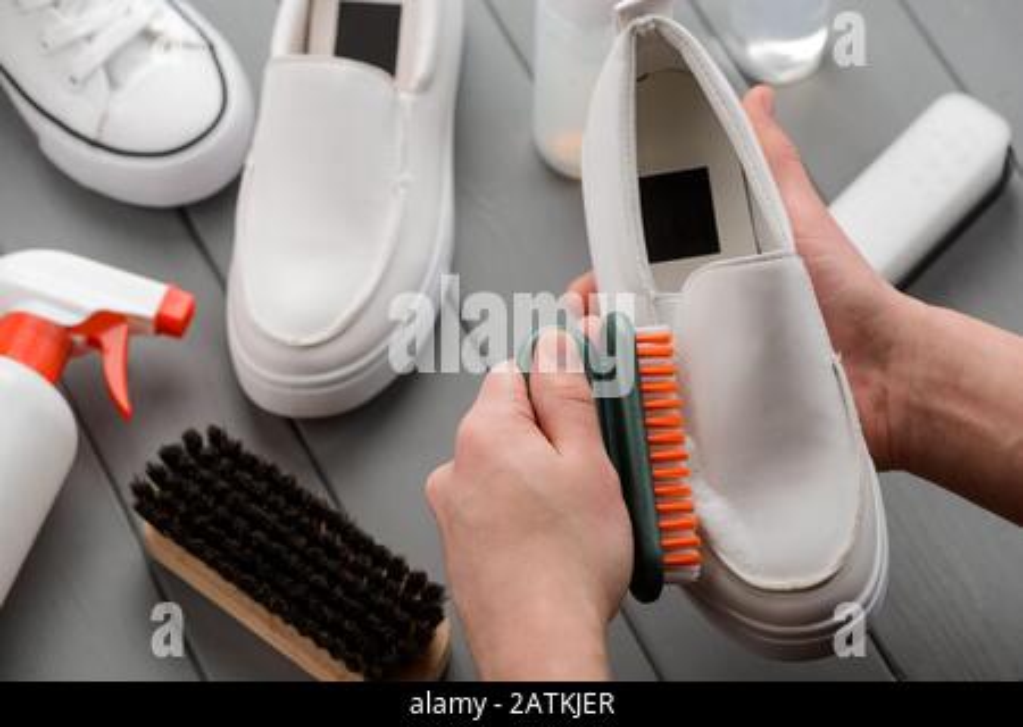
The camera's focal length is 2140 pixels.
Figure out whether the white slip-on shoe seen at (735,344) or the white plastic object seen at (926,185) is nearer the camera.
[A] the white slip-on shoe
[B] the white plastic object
[A]
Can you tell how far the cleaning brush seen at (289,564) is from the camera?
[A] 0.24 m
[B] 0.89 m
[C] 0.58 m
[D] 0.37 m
[B]
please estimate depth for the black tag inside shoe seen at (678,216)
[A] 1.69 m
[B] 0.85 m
[B]
